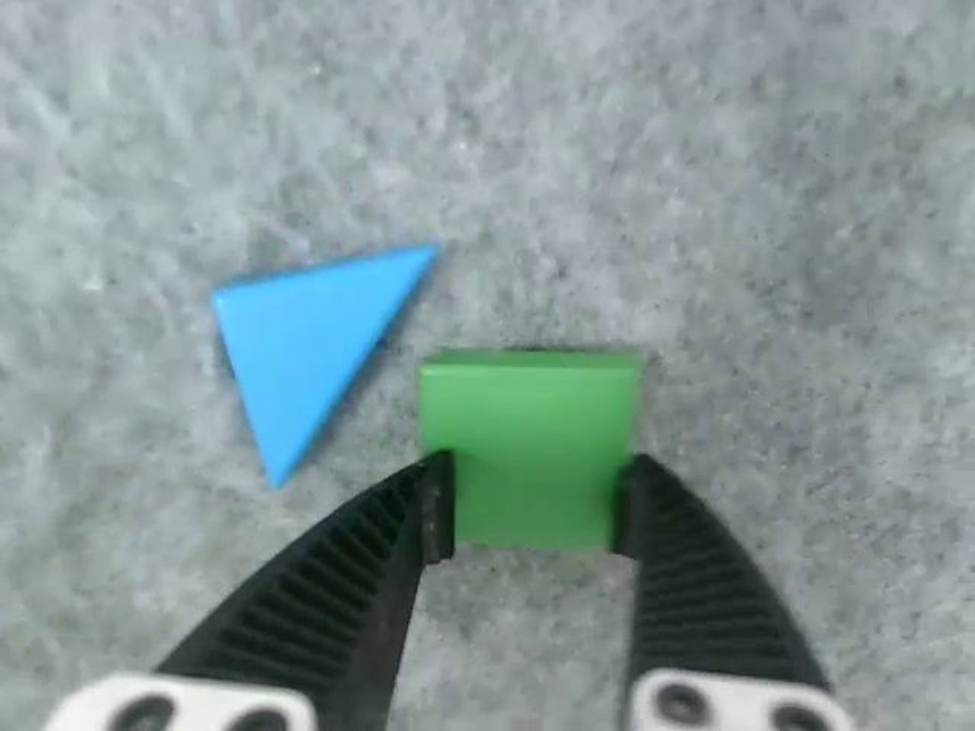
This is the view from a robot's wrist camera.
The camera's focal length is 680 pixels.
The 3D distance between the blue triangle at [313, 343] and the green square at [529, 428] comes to thirty-seven millimetres.
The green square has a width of thirty-five millimetres.
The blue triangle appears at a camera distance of one hundred five millimetres.
